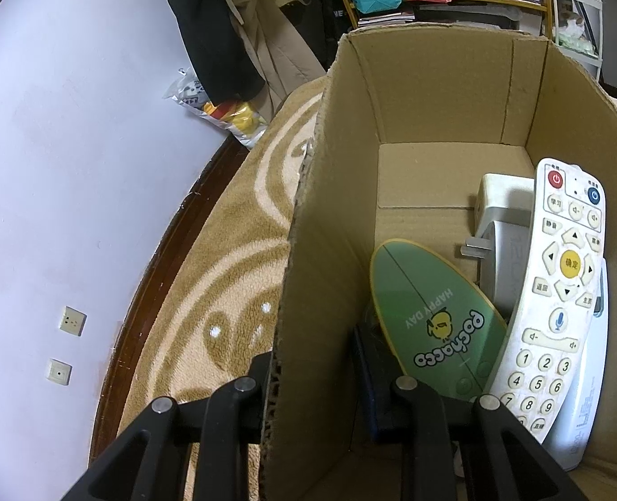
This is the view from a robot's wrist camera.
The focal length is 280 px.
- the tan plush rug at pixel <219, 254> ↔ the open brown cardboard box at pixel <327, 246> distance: 198 mm
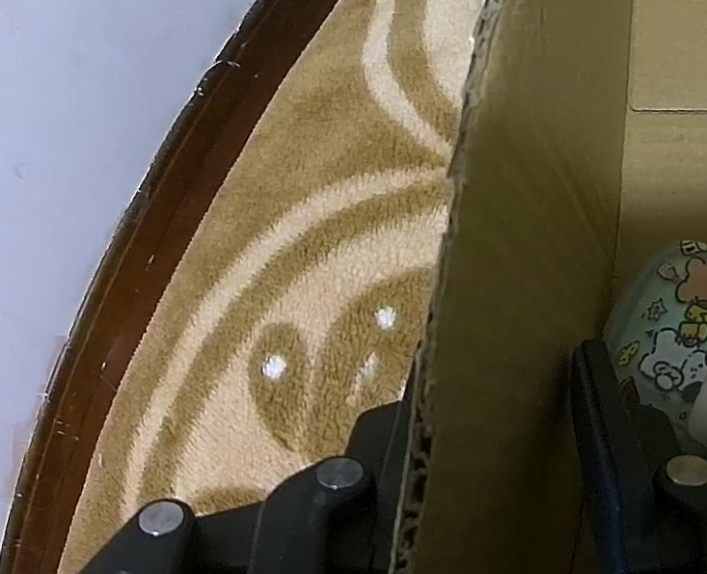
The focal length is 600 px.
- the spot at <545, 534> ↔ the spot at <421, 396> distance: 70 mm
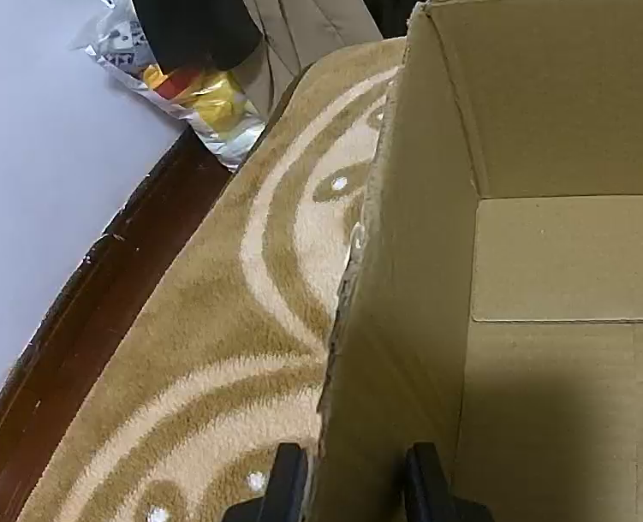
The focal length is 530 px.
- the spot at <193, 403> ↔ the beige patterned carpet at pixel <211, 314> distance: 56 mm
